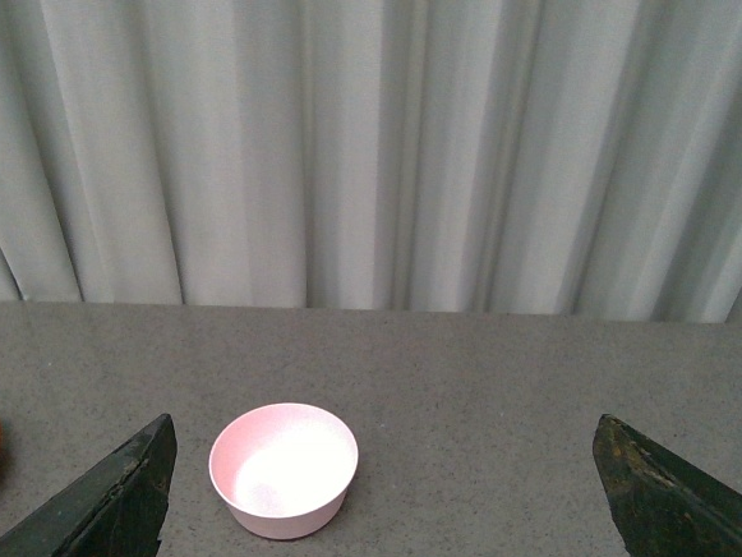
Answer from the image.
Relative to where the gripper currently aims, the bowl located at [284, 460] lies 55 mm left and 283 mm down.
The bowl located at [284, 460] lies ahead of the gripper tips, along the gripper axis, by 262 mm.
